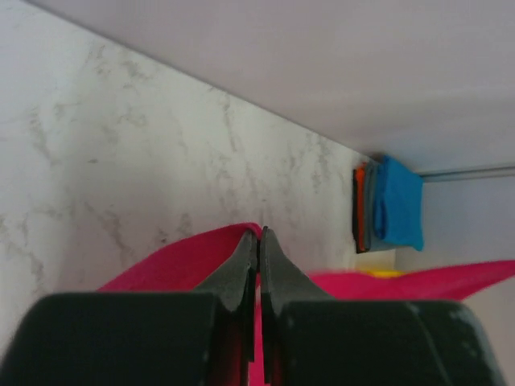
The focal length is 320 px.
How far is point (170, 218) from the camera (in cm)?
47.6
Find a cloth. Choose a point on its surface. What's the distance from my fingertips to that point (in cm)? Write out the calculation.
Where the fingertips would meet: pixel (258, 233), depth ≈ 14.9 cm
Cloth: pixel (397, 200), depth ≈ 79.2 cm
Ahead = object depth - fingertip depth = 79.2 - 14.9 = 64.3 cm
Right of the fingertips ≈ 34.4 cm
Down from the fingertips ≈ -0.3 cm
Distance = √(ahead² + right² + down²) = √(64.3² + 34.4² + (-0.3)²) = 72.9 cm
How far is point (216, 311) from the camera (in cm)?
3.7
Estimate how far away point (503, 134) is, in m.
0.618
